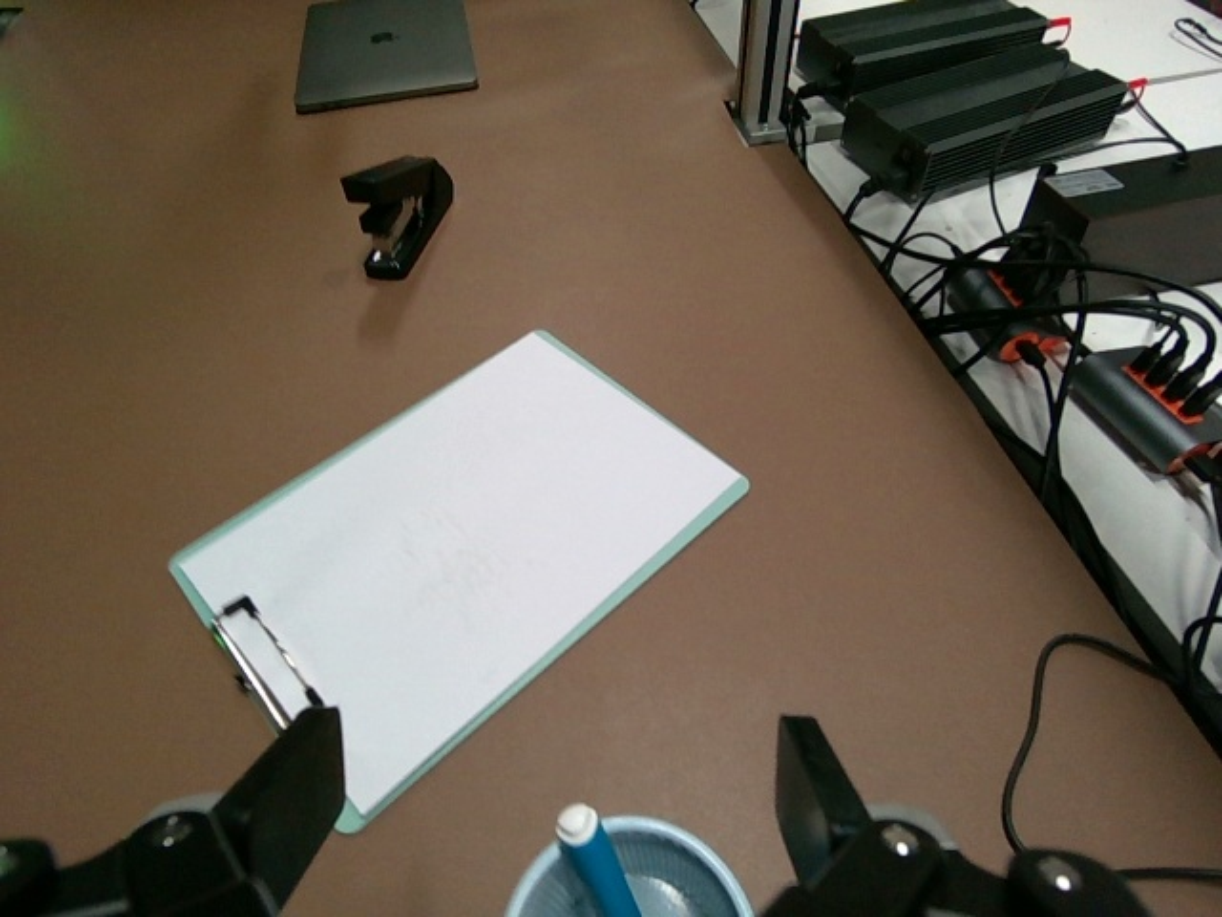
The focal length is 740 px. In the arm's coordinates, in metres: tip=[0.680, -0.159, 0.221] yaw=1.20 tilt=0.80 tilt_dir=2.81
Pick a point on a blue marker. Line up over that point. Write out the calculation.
Blue marker: at (596, 870)
Spot straight below the gripper: (600, 844)
Offset right in the picture ≈ -0.002 m
Offset up in the picture ≈ -0.006 m
Picture right, in the arm's axes = (cos(yaw), sin(yaw)) = (cos(1.20), sin(1.20)) = (0.362, 0.932)
Picture up, in the arm's axes = (-sin(yaw), cos(yaw)) = (-0.932, 0.362)
Move = offset right · picture right + offset up · picture up = -0.002 · (0.362, 0.932) + (-0.006) · (-0.932, 0.362) = (0.005, -0.004) m
New position = tip + move = (0.680, -0.159) + (0.005, -0.004) = (0.685, -0.163) m
Length of the move = √(0.005² + (-0.004)²) = 0.006 m
Lined up to begin with (within 0.02 m)? 0.006 < 0.02, so yes
